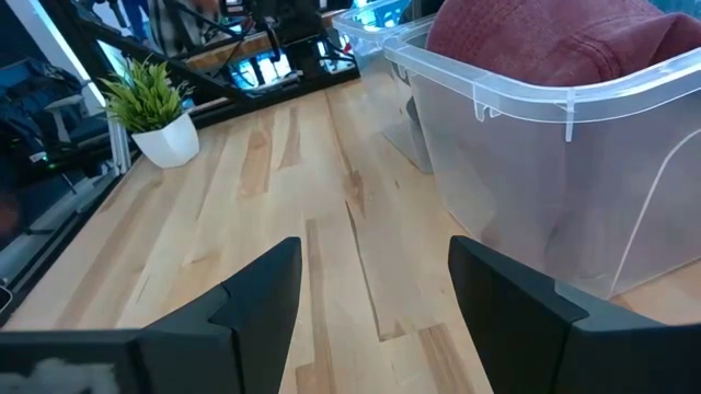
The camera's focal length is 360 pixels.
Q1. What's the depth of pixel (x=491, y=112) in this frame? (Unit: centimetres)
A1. 15.4

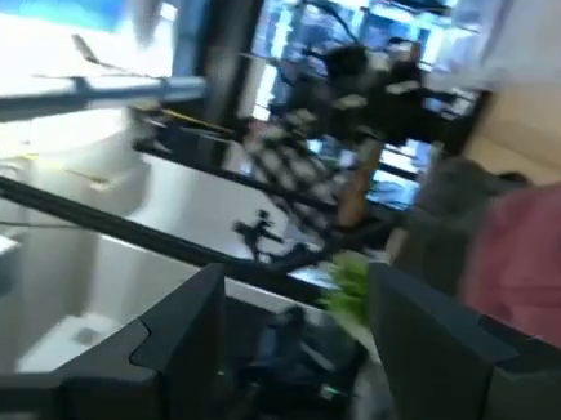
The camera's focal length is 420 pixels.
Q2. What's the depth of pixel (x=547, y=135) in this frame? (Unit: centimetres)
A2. 46.7

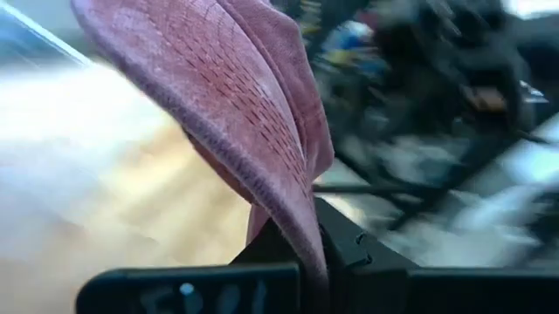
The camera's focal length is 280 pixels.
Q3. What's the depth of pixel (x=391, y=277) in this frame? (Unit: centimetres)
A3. 4.4

